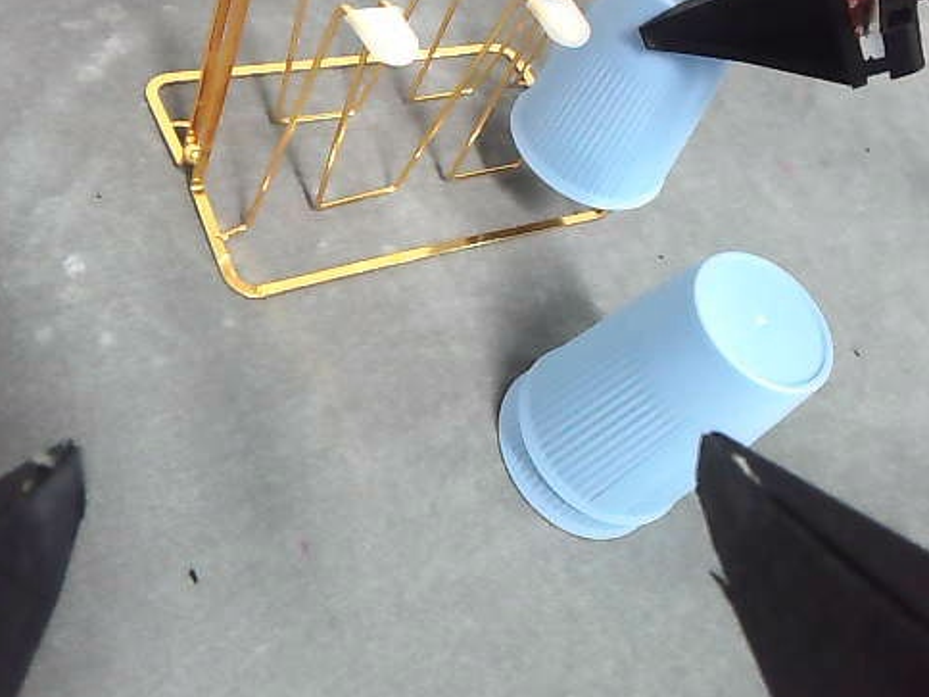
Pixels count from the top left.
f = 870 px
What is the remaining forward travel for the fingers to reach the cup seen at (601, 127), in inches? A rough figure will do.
11
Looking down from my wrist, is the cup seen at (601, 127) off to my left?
no
